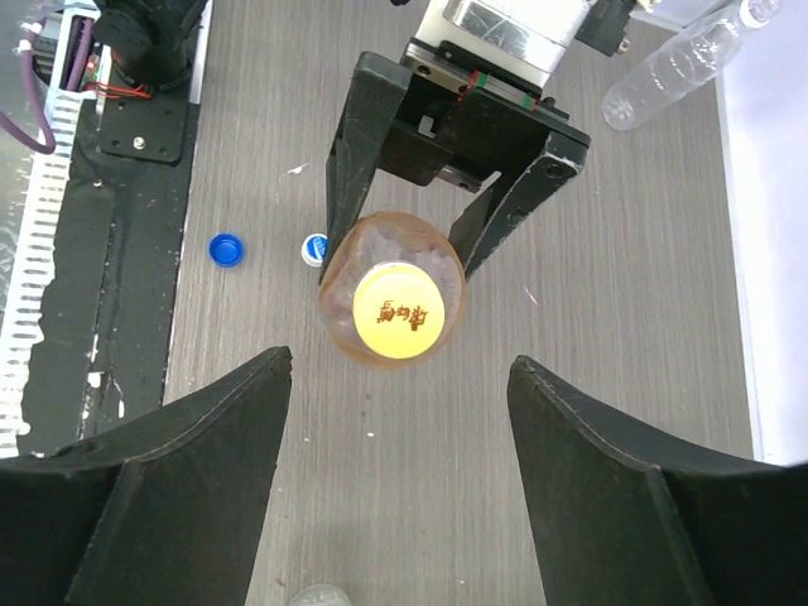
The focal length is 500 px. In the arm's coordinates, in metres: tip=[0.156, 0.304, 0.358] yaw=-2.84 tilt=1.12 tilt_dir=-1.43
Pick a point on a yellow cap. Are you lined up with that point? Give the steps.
Yellow cap: at (399, 314)
Where the gripper would land if it went straight down: (386, 365)
Offset right in the picture ~ 0.003 m
Offset up in the picture ~ 0.016 m
Picture right, in the arm's axes = (cos(yaw), sin(yaw)) = (cos(-2.84), sin(-2.84)) = (-0.955, -0.297)
Picture up, in the arm's axes = (-sin(yaw), cos(yaw)) = (0.297, -0.955)
Move = offset right * picture right + offset up * picture up = 0.003 * (-0.955, -0.297) + 0.016 * (0.297, -0.955) = (0.002, -0.016) m
New position = tip + move = (0.156, 0.304) + (0.002, -0.016) = (0.158, 0.288) m
Distance to move = sqrt(0.002**2 + (-0.016)**2) = 0.016 m
Lined up (within 0.02 m)? 0.016 < 0.02, so yes
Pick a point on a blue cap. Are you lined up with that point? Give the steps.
Blue cap: at (225, 249)
Where the gripper would land if it went straight down: (386, 365)
Offset right in the picture ~ -0.063 m
Offset up in the picture ~ 0.134 m
Picture right, in the arm's axes = (cos(yaw), sin(yaw)) = (cos(-2.84), sin(-2.84)) = (-0.955, -0.297)
Picture up, in the arm's axes = (-sin(yaw), cos(yaw)) = (0.297, -0.955)
Move = offset right * picture right + offset up * picture up = -0.063 * (-0.955, -0.297) + 0.134 * (0.297, -0.955) = (0.100, -0.109) m
New position = tip + move = (0.156, 0.304) + (0.100, -0.109) = (0.256, 0.195) m
Distance to move = sqrt(0.100**2 + (-0.109)**2) = 0.148 m
Lined up (within 0.02 m)? 0.148 >= 0.02, so no
